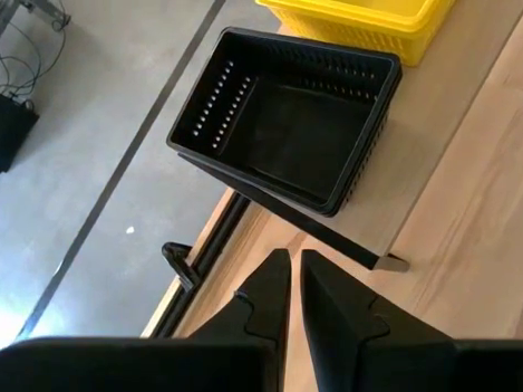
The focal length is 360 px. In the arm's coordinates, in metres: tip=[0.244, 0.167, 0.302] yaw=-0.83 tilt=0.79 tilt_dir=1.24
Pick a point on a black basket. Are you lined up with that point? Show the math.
Black basket: at (281, 121)
Going straight down, the gripper lands at: (411, 309)
Gap right in the picture ~ -0.079 m
Gap up in the picture ~ 0.166 m
Picture right, in the arm's axes = (cos(yaw), sin(yaw)) = (cos(-0.83), sin(-0.83)) = (0.675, -0.738)
Picture up, in the arm's axes = (-sin(yaw), cos(yaw)) = (0.738, 0.675)
Move = gap right * picture right + gap up * picture up = -0.079 * (0.675, -0.738) + 0.166 * (0.738, 0.675) = (0.069, 0.170) m
Goal = tip + move = (0.244, 0.167) + (0.069, 0.170) = (0.313, 0.337) m
Distance to move = sqrt(0.069**2 + 0.170**2) = 0.183 m
Lined up (within 0.02 m)? 0.183 >= 0.02, so no
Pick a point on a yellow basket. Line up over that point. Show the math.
Yellow basket: at (388, 26)
Going straight down, the gripper lands at: (411, 309)
Gap right in the picture ~ 0.028 m (measured parallel to the ground, though from here the point appears left of the landing spot)
Gap up in the picture ~ 0.186 m
Picture right, in the arm's axes = (cos(yaw), sin(yaw)) = (cos(-0.83), sin(-0.83)) = (0.675, -0.738)
Picture up, in the arm's axes = (-sin(yaw), cos(yaw)) = (0.738, 0.675)
Move = gap right * picture right + gap up * picture up = 0.028 * (0.675, -0.738) + 0.186 * (0.738, 0.675) = (0.156, 0.105) m
Goal = tip + move = (0.244, 0.167) + (0.156, 0.105) = (0.400, 0.272) m
Distance to move = sqrt(0.156**2 + 0.105**2) = 0.188 m
Already lined up (within 0.02 m)? 0.188 >= 0.02, so no
